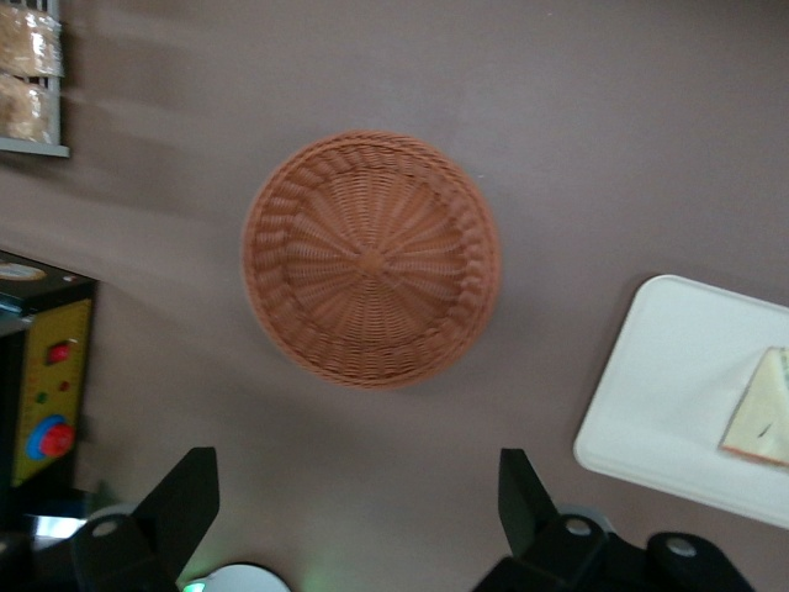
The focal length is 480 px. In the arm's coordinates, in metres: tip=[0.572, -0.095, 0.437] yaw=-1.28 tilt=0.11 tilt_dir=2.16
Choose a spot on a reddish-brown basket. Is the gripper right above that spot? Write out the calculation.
Reddish-brown basket: pixel (371, 259)
Spot straight below the gripper: (422, 276)
Offset right in the picture: about -0.061 m
Offset up in the picture: about 0.020 m
Picture right, in the arm's axes = (cos(yaw), sin(yaw)) = (cos(-1.28), sin(-1.28)) = (0.287, -0.958)
Picture up, in the arm's axes = (-sin(yaw), cos(yaw)) = (0.958, 0.287)
Move = offset right * picture right + offset up * picture up = -0.061 * (0.287, -0.958) + 0.020 * (0.958, 0.287) = (0.002, 0.064) m
Target = tip + move = (0.572, -0.095) + (0.002, 0.064) = (0.574, -0.031) m
Length of the move = sqrt(0.002^2 + 0.064^2) = 0.064 m
Lined up (within 0.02 m)? 0.064 >= 0.02, so no
